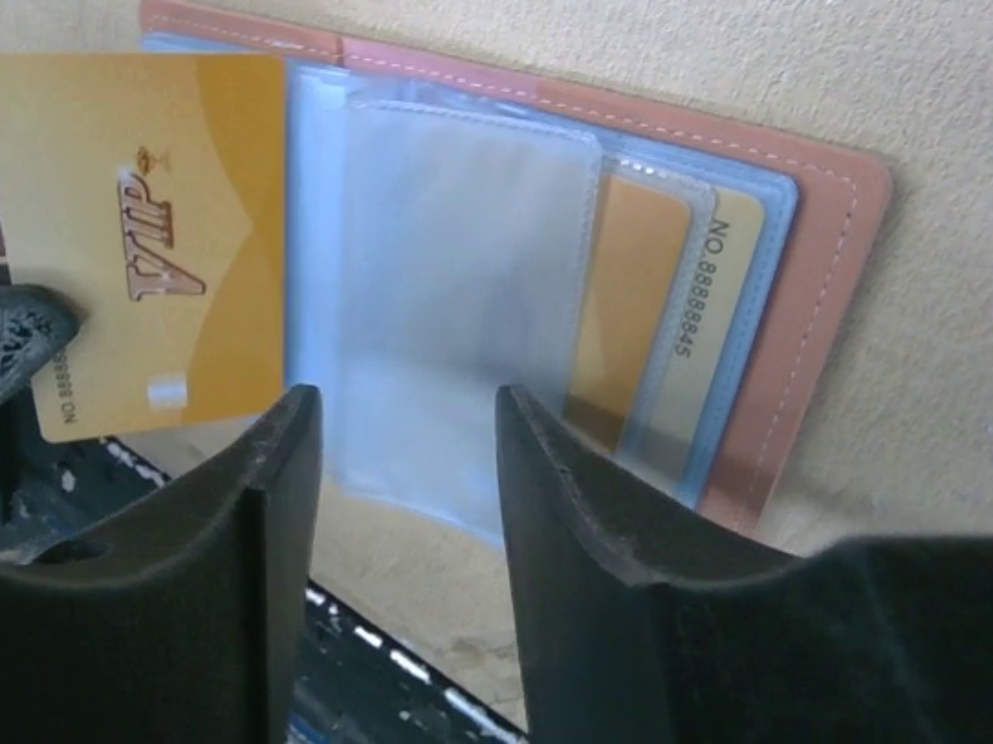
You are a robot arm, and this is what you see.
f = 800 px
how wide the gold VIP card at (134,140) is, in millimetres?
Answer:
54 mm.
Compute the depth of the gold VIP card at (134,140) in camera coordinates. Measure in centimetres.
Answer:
15.0 cm.
